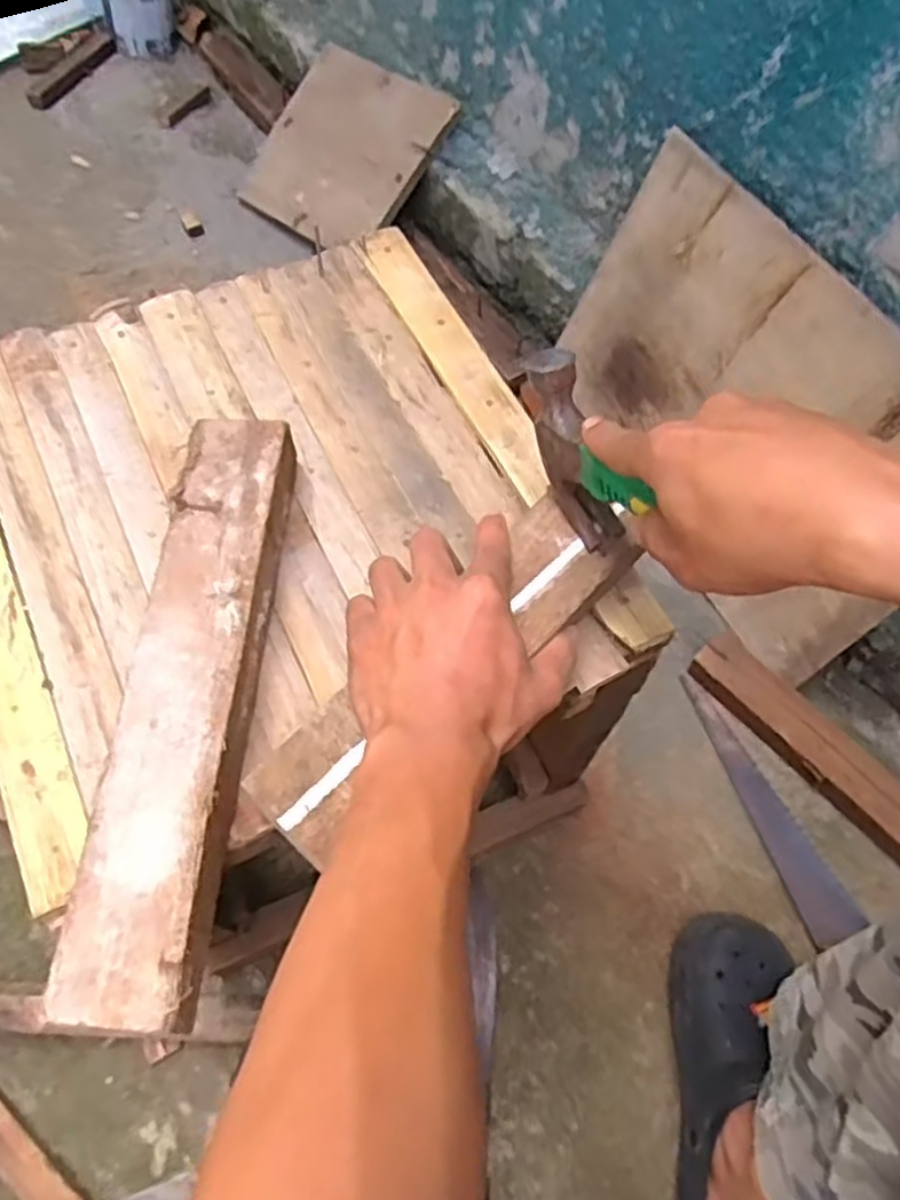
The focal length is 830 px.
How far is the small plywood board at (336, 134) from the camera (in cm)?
115.6
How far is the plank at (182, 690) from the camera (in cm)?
43.4
